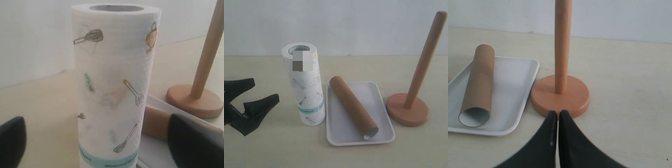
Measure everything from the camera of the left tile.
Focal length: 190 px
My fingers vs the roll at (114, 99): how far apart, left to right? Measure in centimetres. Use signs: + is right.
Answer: +1.4
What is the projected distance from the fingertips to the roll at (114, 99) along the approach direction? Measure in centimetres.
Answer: 6.8
